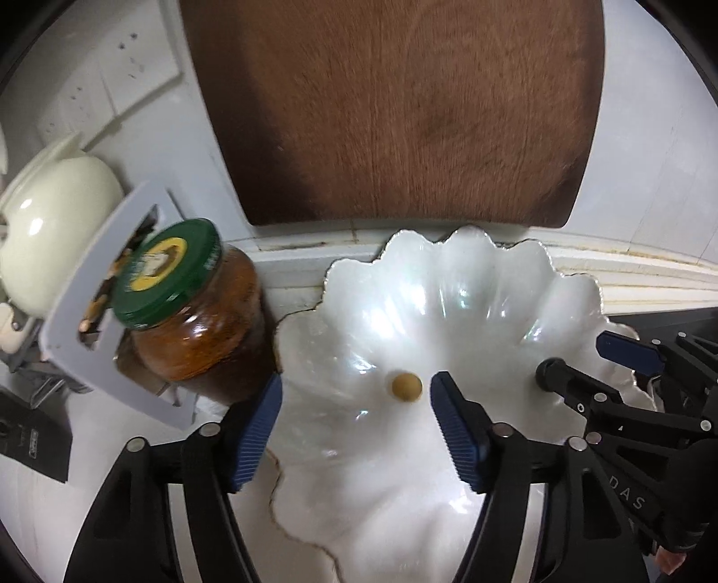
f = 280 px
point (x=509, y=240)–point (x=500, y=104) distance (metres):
0.146
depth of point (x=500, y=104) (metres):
0.116
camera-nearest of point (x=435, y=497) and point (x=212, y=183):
point (x=435, y=497)
